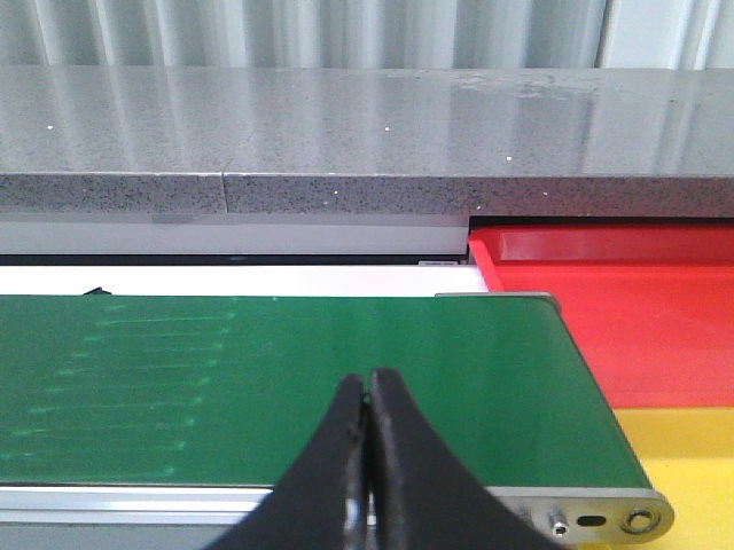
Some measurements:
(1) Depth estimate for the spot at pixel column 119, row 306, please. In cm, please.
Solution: 35.2
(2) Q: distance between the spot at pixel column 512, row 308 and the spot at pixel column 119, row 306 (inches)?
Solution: 9.6
